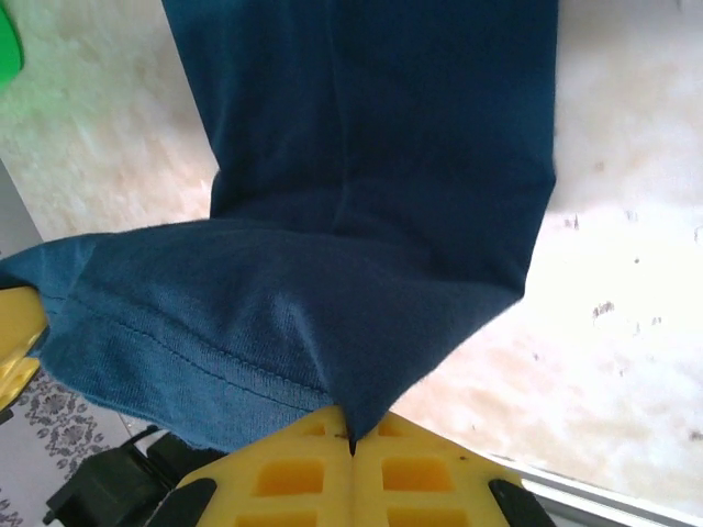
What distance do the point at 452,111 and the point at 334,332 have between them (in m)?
0.115

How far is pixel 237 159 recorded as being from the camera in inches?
10.03

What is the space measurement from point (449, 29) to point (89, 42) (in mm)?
282

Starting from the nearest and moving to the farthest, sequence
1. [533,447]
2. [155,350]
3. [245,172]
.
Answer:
[155,350], [533,447], [245,172]

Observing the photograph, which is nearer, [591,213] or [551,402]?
[591,213]

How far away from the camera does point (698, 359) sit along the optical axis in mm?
166

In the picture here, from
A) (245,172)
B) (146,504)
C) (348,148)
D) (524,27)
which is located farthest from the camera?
(146,504)

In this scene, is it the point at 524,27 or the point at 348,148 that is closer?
the point at 524,27

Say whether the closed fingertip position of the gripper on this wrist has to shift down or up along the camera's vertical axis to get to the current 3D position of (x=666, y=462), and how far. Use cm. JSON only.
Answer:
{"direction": "down", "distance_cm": 5.2}

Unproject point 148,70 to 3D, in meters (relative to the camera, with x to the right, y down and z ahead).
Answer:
(-0.135, -0.132, 0.285)

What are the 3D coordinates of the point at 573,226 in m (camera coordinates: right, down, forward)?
(0.089, -0.017, 0.172)

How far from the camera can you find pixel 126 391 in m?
0.129

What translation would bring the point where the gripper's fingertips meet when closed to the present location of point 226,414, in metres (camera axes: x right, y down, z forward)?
(-0.035, 0.006, 0.027)

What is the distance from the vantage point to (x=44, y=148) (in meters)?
0.434

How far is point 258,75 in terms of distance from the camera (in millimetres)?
226

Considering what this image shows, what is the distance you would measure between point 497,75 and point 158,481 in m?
0.435

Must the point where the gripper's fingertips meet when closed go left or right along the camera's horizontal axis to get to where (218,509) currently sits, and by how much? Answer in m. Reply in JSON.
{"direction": "left", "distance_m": 0.018}

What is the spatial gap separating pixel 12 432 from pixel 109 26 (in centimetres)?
57.8

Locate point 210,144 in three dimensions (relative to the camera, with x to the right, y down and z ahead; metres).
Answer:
(-0.089, -0.078, 0.271)

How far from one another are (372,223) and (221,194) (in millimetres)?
113

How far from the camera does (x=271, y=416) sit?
4.50 inches

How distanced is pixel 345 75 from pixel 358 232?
0.071 metres

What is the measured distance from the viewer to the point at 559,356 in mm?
200

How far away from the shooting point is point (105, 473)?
0.391 m

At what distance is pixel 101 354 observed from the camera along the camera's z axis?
0.425 ft

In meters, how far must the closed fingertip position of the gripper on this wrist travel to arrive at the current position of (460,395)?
0.170

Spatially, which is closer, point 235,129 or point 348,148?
point 348,148
